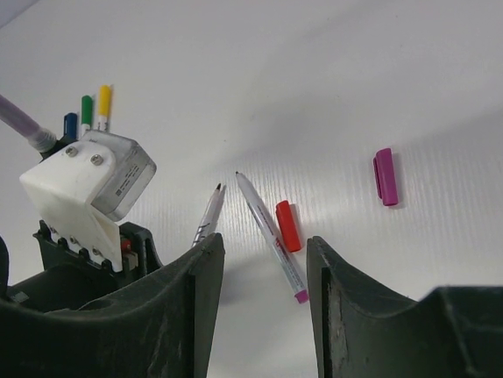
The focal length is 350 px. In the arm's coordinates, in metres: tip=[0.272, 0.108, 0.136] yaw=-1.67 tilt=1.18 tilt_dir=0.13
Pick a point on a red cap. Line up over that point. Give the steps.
Red cap: at (284, 213)
Going straight down, the gripper lands at: (354, 258)
Gap right in the image ≈ -0.054 m
Gap up in the image ≈ 0.037 m
Image right, in the arm's axes = (cos(yaw), sin(yaw)) = (cos(-1.67), sin(-1.67)) = (-0.099, -0.995)
Image up, in the arm's axes = (-sin(yaw), cos(yaw)) = (0.995, -0.099)
Move = gap right · image right + gap up · image up = -0.054 · (-0.099, -0.995) + 0.037 · (0.995, -0.099) = (0.042, 0.050) m
Goal = tip + move = (0.272, 0.108) + (0.042, 0.050) = (0.314, 0.158) m
Distance to move = √(0.042² + 0.050²) = 0.065 m
Already lined up (within 0.02 m)? 0.065 ≥ 0.02, so no
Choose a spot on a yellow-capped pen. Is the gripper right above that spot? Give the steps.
Yellow-capped pen: at (105, 95)
Going straight down, the gripper lands at: (354, 258)
Gap right in the image ≈ -0.306 m
Gap up in the image ≈ 0.212 m
Image right, in the arm's axes = (cos(yaw), sin(yaw)) = (cos(-1.67), sin(-1.67)) = (-0.099, -0.995)
Image up, in the arm's axes = (-sin(yaw), cos(yaw)) = (0.995, -0.099)
Move = gap right · image right + gap up · image up = -0.306 · (-0.099, -0.995) + 0.212 · (0.995, -0.099) = (0.241, 0.283) m
Goal = tip + move = (0.272, 0.108) + (0.241, 0.283) = (0.513, 0.391) m
Distance to move = √(0.241² + 0.283²) = 0.372 m
Lined up (within 0.02 m)? 0.372 ≥ 0.02, so no
